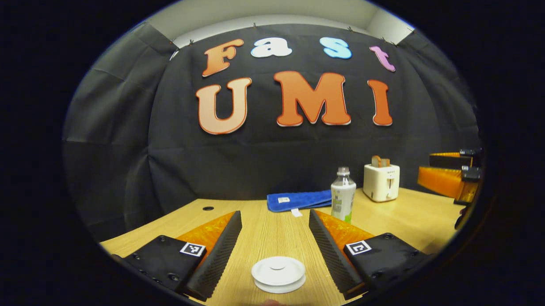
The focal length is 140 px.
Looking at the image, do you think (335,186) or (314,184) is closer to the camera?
(335,186)

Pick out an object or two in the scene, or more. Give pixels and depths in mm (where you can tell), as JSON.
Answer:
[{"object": "bottle", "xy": [343, 193], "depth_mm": 275}, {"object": "table", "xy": [272, 221], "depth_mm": 487}, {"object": "toaster", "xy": [381, 181], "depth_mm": 433}, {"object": "plain white lid", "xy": [278, 272]}, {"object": "folded towel", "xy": [299, 200], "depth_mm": 619}]

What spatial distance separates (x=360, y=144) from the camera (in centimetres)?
58.5

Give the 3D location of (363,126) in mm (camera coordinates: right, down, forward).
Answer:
(437, -145, 571)

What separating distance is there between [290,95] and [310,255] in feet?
2.42

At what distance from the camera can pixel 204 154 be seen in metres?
0.72

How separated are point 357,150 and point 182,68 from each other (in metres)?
1.22

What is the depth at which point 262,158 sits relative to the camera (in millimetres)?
707

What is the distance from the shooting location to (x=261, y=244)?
0.33 metres

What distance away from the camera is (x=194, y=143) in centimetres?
71.0

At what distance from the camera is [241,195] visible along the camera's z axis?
75.0cm

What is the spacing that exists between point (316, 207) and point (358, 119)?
0.50 meters

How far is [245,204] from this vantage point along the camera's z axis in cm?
69.8

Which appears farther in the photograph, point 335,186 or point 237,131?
point 237,131

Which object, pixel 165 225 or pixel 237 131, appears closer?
pixel 165 225

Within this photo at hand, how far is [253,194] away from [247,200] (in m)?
0.06

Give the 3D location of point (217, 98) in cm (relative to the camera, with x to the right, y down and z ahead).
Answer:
(-30.7, -34.5, 68.9)

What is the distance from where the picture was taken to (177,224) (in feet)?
1.27
